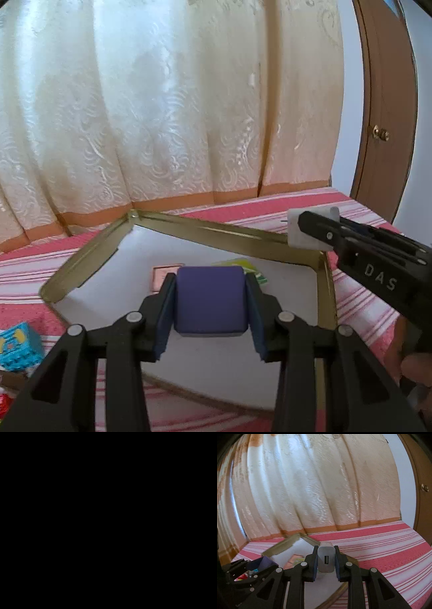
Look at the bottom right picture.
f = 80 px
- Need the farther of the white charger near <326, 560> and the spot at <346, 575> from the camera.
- The white charger near <326, 560>.
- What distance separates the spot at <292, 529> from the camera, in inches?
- 16.0 in.
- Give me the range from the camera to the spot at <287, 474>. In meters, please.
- 0.285 m.
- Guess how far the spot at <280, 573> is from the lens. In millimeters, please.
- 60 mm.
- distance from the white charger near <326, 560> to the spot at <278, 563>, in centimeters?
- 24.5 cm.
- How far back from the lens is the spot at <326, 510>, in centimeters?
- 34.0 cm.
